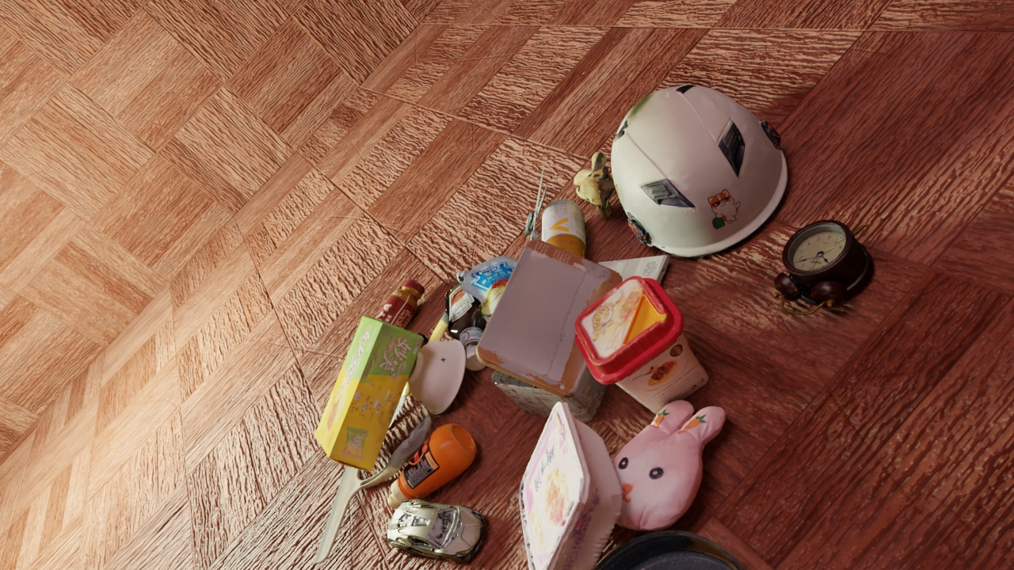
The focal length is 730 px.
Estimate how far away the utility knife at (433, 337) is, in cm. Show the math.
Opposite edges: (446, 312), (393, 422)
Real size parallel to the image plane ≈ 19.8 cm
Size in the image = √((446 − 393)² + (422 − 312)²) = 122 px
Depth = focal length × real size ÷ size in the image = 730 × 19.8 ÷ 122 = 118.5 cm
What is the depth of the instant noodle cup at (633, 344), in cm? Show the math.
Opposite edges: (620, 282), (682, 399)
Real size parallel to the image plane ≈ 15.0 cm
Size in the image = √((682 − 620)² + (399 − 282)²) = 132 px
Depth = focal length × real size ÷ size in the image = 730 × 15.0 ÷ 132 = 83.0 cm
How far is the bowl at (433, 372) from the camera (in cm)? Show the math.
Opposite edges: (457, 340), (431, 413)
Real size parallel to the image plane ≈ 11.9 cm
Size in the image = √((457 − 431)² + (413 − 340)²) = 77 px
Depth = focal length × real size ÷ size in the image = 730 × 11.9 ÷ 77 = 112.8 cm
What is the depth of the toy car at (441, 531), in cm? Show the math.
Opposite edges: (389, 521), (484, 537)
Real size parallel to the image plane ≈ 12.2 cm
Size in the image = √((484 − 389)² + (537 − 521)²) = 96 px
Depth = focal length × real size ÷ size in the image = 730 × 12.2 ÷ 96 = 92.8 cm
